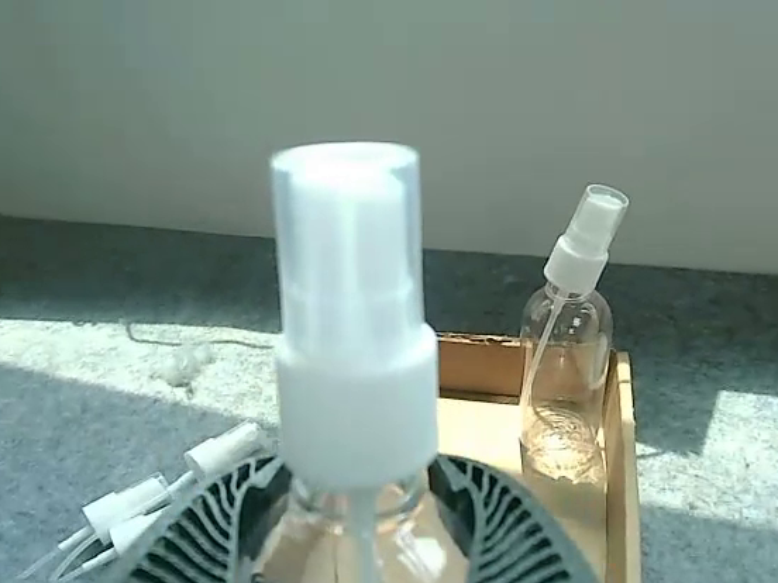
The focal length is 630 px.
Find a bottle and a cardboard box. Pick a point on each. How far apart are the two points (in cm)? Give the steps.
Bottle: pixel (565, 327), depth ≈ 28.4 cm
Cardboard box: pixel (481, 366), depth ≈ 36.1 cm
Gap across the image ≈ 3.4 cm
Depth gap = 36.1 − 28.4 = 7.7 cm
Distance = √(gap across the image² + depth gap²) = √(3.4² + 7.7²) = 8.4 cm
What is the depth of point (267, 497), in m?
0.11
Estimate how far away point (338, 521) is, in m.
0.10
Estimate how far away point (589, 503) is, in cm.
30.9
